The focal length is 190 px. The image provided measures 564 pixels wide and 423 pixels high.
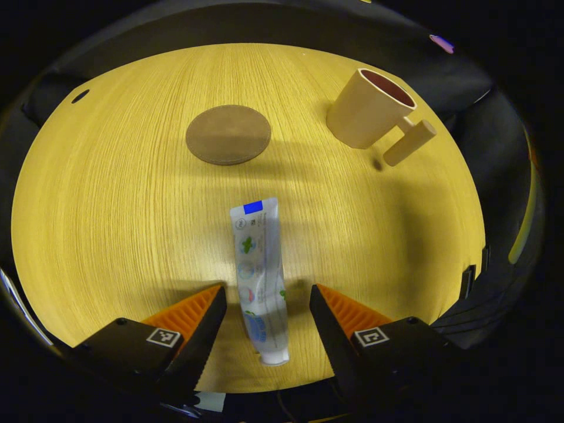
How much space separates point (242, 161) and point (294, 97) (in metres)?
0.137

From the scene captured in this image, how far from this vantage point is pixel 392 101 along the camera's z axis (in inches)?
4.51

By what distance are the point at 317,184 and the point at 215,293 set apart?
0.141 metres

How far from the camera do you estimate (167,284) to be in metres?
0.131

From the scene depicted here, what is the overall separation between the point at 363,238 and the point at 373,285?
62mm

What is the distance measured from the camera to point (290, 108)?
0.198 meters

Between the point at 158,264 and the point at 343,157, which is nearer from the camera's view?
the point at 158,264

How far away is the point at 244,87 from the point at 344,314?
0.289 metres

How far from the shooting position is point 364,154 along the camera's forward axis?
20.3cm

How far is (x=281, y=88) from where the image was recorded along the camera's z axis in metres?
0.206

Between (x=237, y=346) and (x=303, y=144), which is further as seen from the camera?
(x=303, y=144)

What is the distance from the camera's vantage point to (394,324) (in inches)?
2.65

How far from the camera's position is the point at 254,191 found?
165mm

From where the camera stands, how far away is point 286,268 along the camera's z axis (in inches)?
6.14

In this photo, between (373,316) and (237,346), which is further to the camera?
(237,346)

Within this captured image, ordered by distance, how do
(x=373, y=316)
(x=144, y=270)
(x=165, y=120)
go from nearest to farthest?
(x=373, y=316), (x=144, y=270), (x=165, y=120)

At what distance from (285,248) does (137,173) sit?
17.0cm

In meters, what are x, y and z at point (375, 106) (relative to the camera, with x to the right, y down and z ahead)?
(0.086, -0.108, 0.129)

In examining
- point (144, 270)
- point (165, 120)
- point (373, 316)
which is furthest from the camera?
point (165, 120)

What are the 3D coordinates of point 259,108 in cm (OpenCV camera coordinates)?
(-2.5, -13.7, 18.9)

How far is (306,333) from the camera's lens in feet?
0.477

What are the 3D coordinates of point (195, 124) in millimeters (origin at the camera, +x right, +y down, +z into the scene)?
(-88, -102, 160)
